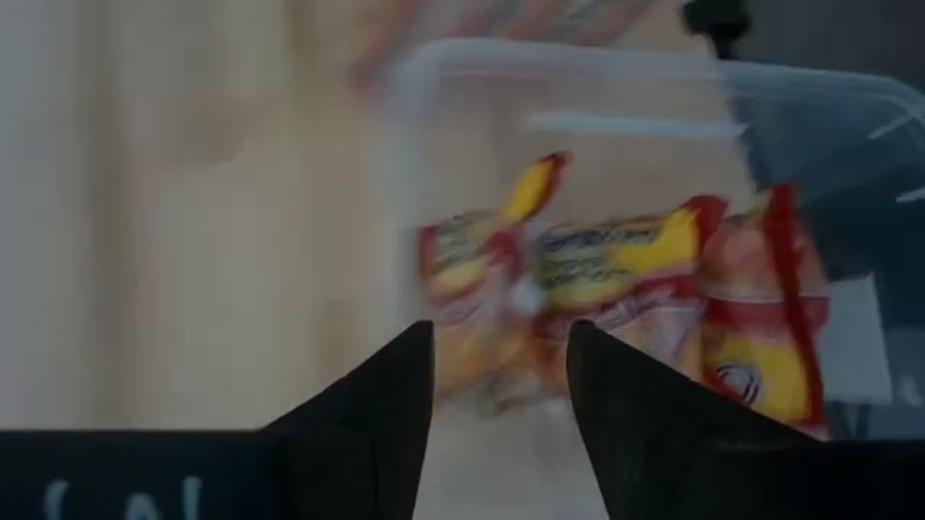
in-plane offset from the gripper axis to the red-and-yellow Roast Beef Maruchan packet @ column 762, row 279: right 13.0cm, then down 2.6cm
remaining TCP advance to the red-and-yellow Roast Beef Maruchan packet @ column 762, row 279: 10.8cm
